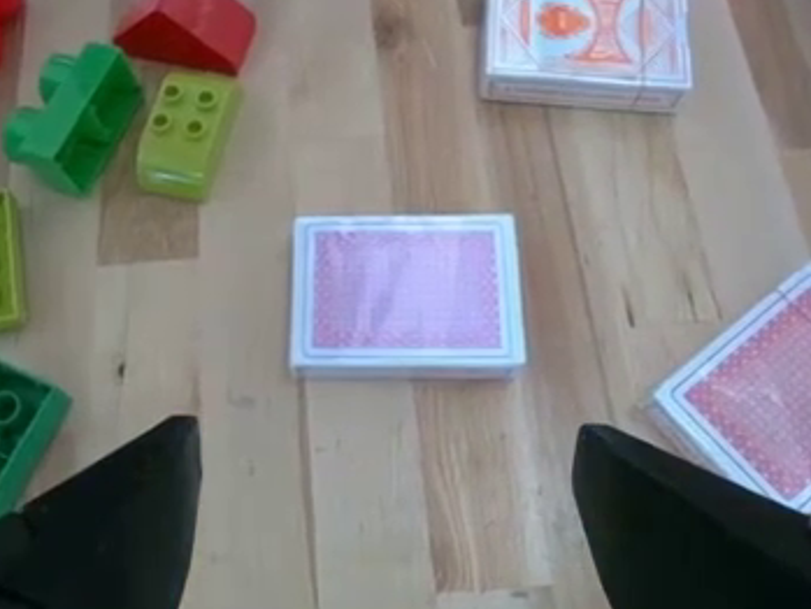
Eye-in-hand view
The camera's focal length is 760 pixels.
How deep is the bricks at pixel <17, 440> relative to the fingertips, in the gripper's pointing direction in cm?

16.3

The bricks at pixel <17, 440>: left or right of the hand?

left

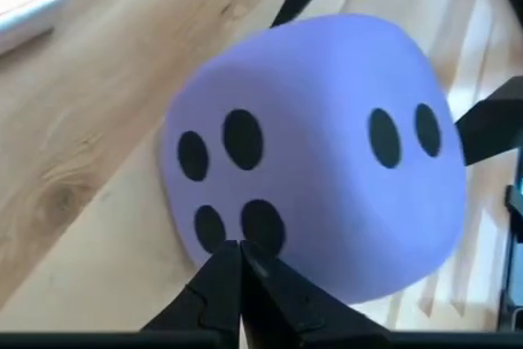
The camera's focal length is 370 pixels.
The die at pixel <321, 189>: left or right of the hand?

right

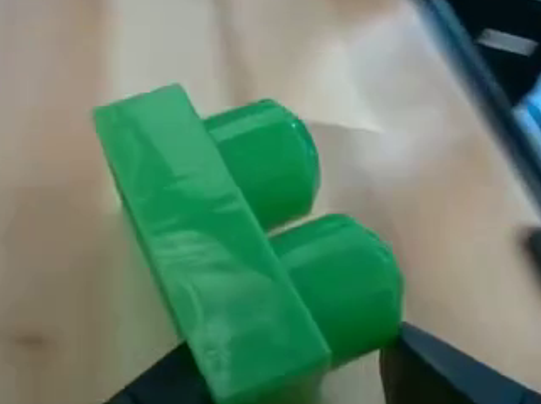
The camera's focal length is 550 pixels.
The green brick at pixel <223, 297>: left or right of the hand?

left

